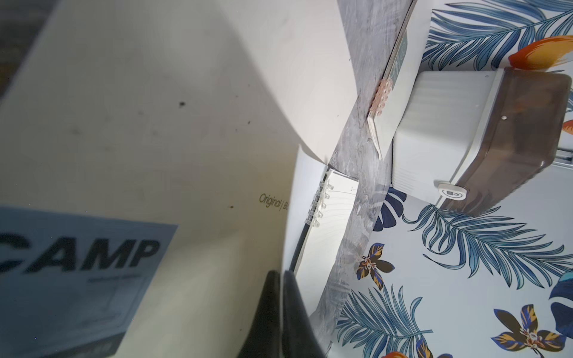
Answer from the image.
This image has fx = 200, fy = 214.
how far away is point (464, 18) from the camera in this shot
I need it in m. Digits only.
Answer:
0.352
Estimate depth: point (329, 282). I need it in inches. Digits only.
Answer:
14.4
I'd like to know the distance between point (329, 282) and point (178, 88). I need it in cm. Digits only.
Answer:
38.7
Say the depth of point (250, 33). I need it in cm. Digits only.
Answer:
8.4
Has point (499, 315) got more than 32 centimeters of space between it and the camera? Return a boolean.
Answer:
True
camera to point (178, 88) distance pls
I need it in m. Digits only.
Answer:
0.072
